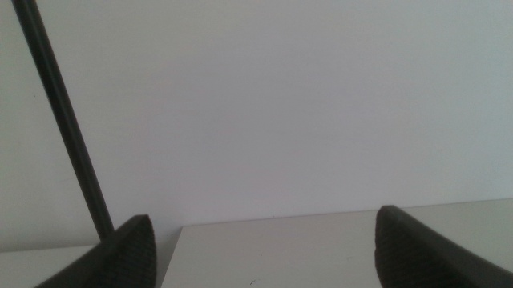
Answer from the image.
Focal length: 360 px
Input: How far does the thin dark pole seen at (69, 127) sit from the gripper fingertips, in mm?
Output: Distance is 359 millimetres.
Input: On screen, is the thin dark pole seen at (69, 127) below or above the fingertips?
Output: In the image, the thin dark pole seen at (69, 127) is above the fingertips.
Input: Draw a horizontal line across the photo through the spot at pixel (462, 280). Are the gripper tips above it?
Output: Yes.
